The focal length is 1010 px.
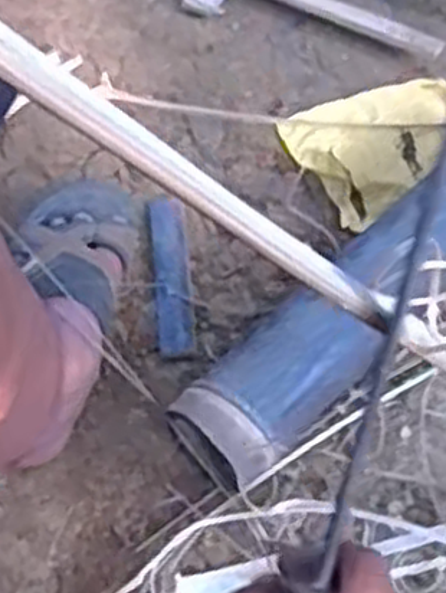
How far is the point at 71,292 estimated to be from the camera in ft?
2.806

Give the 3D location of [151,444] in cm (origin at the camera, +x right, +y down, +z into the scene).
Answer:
(-6.2, 12.8, 87.5)

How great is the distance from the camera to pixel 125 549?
2.742ft

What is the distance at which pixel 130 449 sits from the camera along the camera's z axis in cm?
87.7

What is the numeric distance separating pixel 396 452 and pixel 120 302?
0.938ft

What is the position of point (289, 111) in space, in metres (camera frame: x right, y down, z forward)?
(0.071, -0.195, 1.064)

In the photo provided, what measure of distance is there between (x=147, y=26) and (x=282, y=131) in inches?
8.75

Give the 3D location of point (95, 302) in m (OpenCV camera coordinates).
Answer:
(-0.111, 0.006, 0.875)

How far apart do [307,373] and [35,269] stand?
0.257 m

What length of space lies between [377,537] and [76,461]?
265 mm

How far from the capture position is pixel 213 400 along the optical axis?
2.625 feet

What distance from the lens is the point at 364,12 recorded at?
43.72 inches

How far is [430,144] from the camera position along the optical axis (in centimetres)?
103.5

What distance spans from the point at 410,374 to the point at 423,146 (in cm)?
27.0

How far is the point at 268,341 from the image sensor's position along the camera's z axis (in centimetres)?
82.4

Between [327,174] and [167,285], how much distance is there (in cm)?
20.8

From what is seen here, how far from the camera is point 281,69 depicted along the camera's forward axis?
1081mm

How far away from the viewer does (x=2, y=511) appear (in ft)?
2.796
